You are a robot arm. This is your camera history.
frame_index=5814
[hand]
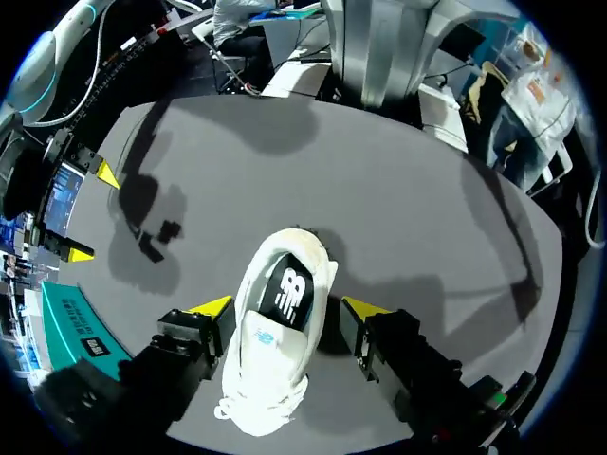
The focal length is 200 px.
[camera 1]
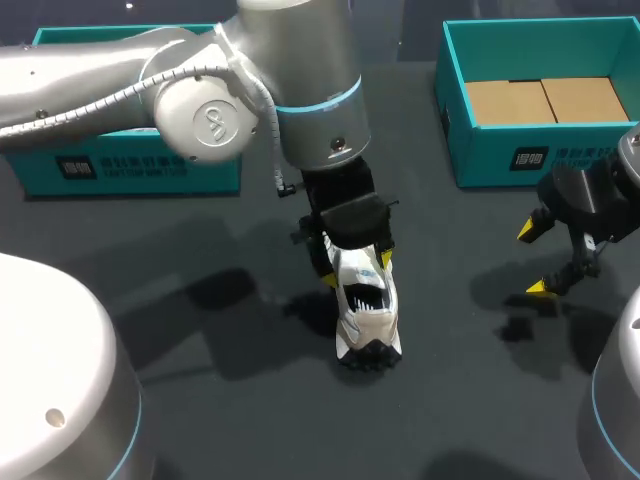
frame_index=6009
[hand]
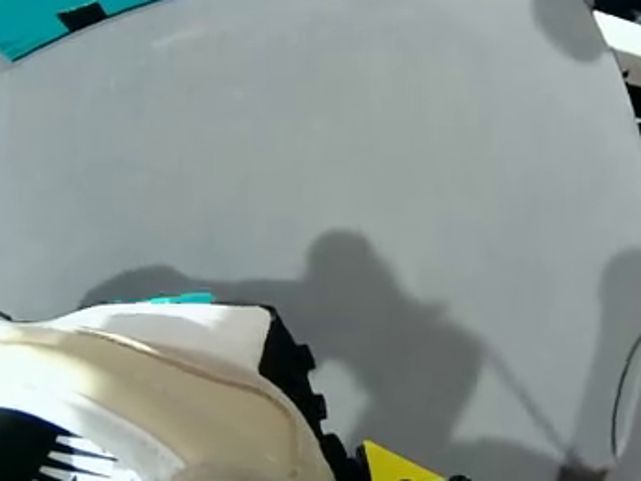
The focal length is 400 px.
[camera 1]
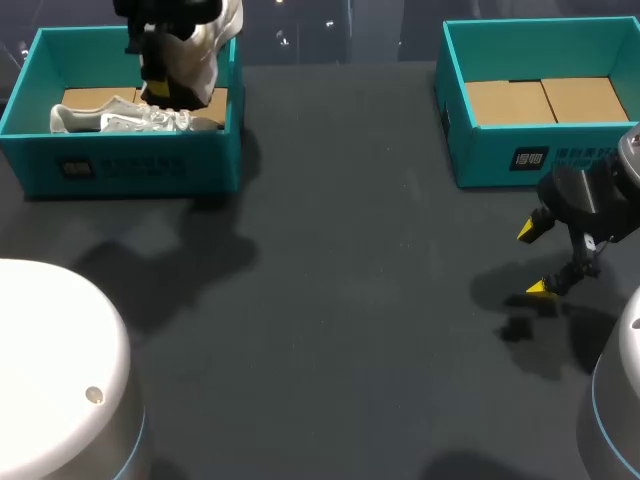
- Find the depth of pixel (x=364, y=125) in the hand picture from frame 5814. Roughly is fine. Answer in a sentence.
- The scene depth at pixel (x=364, y=125) in the hand picture from frame 5814 is 0.31m.
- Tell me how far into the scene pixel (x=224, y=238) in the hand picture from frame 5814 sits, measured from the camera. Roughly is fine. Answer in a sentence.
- The distance from the camera to pixel (x=224, y=238) in the hand picture from frame 5814 is 0.28m.
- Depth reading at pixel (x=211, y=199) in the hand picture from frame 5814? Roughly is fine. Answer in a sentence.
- Seen from the camera, pixel (x=211, y=199) in the hand picture from frame 5814 lies at a depth of 0.30m.
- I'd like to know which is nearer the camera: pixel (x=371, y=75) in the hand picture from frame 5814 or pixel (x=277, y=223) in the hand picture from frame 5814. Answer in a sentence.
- Looking at pixel (x=371, y=75) in the hand picture from frame 5814 and pixel (x=277, y=223) in the hand picture from frame 5814, the camera sits closer to pixel (x=277, y=223) in the hand picture from frame 5814.
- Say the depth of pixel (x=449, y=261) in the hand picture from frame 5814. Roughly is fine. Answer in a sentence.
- Pixel (x=449, y=261) in the hand picture from frame 5814 appears at a camera distance of 0.24m.
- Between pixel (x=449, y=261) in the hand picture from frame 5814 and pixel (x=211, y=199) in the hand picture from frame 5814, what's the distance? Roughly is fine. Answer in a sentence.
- A straight line from pixel (x=449, y=261) in the hand picture from frame 5814 to pixel (x=211, y=199) in the hand picture from frame 5814 would be 0.38m long.
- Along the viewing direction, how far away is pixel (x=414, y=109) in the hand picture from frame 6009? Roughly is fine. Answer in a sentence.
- The camera sees pixel (x=414, y=109) in the hand picture from frame 6009 at a depth of 0.42m.
